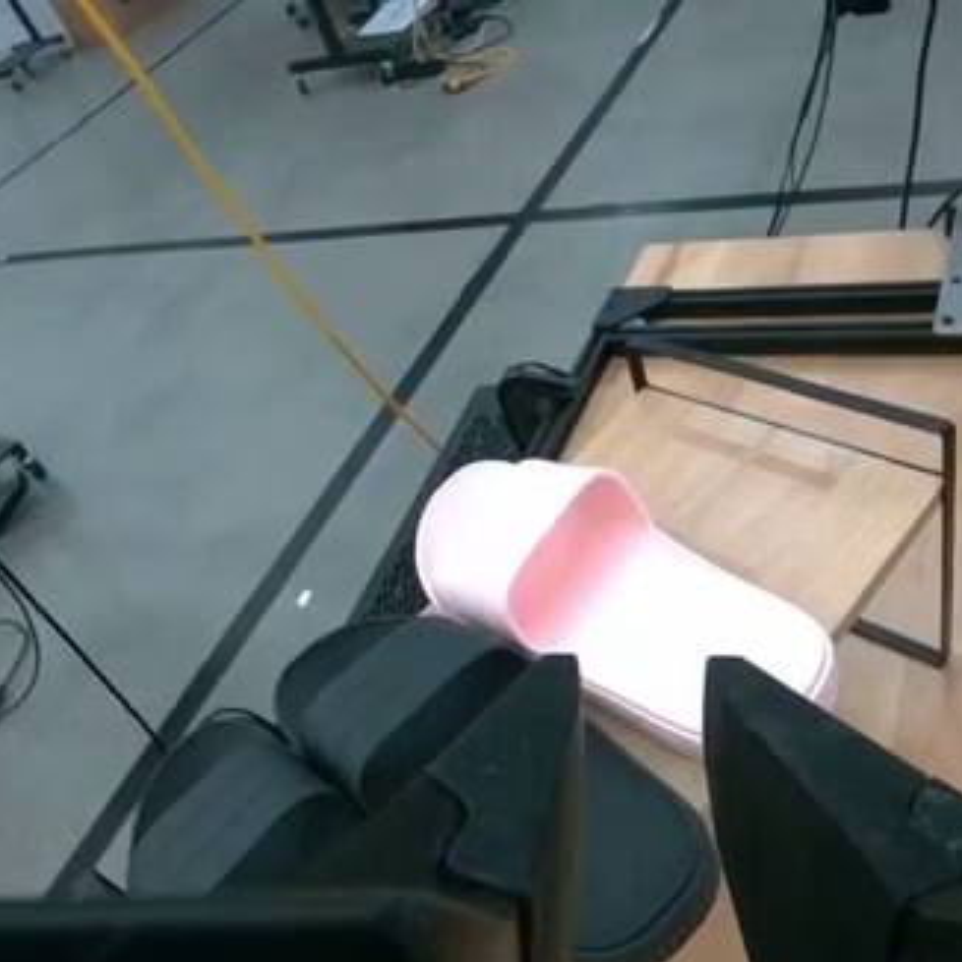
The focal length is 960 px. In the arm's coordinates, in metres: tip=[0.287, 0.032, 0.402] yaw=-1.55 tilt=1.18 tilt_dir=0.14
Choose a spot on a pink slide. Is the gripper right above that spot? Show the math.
Pink slide: at (550, 565)
Going straight down, the gripper lands: below the picture
Gap right in the picture ~ -0.077 m
Gap up in the picture ~ 0.256 m
Picture right, in the arm's axes = (cos(yaw), sin(yaw)) = (cos(-1.55), sin(-1.55)) = (0.021, -1.000)
Picture up, in the arm's axes = (-sin(yaw), cos(yaw)) = (1.000, 0.021)
Move = gap right * picture right + gap up * picture up = -0.077 * (0.021, -1.000) + 0.256 * (1.000, 0.021) = (0.254, 0.082) m
Goal = tip + move = (0.287, 0.032) + (0.254, 0.082) = (0.541, 0.114) m
Length of the move = sqrt(0.254**2 + 0.082**2) = 0.267 m
Lined up (within 0.02 m)? 0.267 >= 0.02, so no
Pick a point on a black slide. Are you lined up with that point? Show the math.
Black slide: at (393, 680)
Going straight down, the gripper lands: below the picture
Gap right in the picture ~ -0.147 m
Gap up in the picture ~ 0.198 m
Picture right, in the arm's axes = (cos(yaw), sin(yaw)) = (cos(-1.55), sin(-1.55)) = (0.021, -1.000)
Picture up, in the arm's axes = (-sin(yaw), cos(yaw)) = (1.000, 0.021)
Move = gap right * picture right + gap up * picture up = -0.147 * (0.021, -1.000) + 0.198 * (1.000, 0.021) = (0.195, 0.151) m
Goal = tip + move = (0.287, 0.032) + (0.195, 0.151) = (0.482, 0.183) m
Length of the move = sqrt(0.195**2 + 0.151**2) = 0.247 m
Lined up (within 0.02 m)? 0.247 >= 0.02, so no
